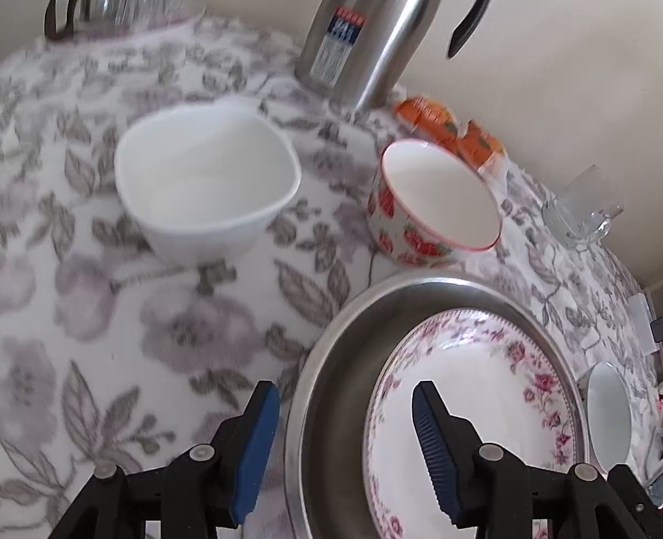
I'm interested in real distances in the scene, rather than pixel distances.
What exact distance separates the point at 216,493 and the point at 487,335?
0.203 meters

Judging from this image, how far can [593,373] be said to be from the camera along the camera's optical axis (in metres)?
0.238

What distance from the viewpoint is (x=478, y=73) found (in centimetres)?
43.0

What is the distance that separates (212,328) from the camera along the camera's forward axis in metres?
0.198

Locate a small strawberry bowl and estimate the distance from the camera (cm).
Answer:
(427, 207), 31.4 cm

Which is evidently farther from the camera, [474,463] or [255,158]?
[255,158]

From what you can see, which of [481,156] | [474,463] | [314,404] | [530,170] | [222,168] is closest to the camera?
[474,463]

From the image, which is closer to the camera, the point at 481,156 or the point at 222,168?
the point at 222,168

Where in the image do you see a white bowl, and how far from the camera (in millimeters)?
[209,185], 248 millimeters

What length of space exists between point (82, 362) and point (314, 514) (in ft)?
0.518

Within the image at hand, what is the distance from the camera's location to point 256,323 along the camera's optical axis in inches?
8.23

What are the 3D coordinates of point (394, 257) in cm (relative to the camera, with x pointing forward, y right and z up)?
(26.7, 5.1, 1.0)

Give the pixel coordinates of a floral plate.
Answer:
(476,420)

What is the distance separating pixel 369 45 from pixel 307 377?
34.2 cm

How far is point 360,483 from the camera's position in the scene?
12.9 cm

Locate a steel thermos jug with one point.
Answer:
(389,11)

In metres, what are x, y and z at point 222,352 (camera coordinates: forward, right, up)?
(0.192, -0.067, -0.049)

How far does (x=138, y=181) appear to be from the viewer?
0.193 m

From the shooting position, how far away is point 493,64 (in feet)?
1.345

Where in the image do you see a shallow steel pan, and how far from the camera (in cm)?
(329, 420), 14.3 cm

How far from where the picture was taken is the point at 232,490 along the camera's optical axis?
0.062 meters

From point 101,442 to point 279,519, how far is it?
0.113 metres
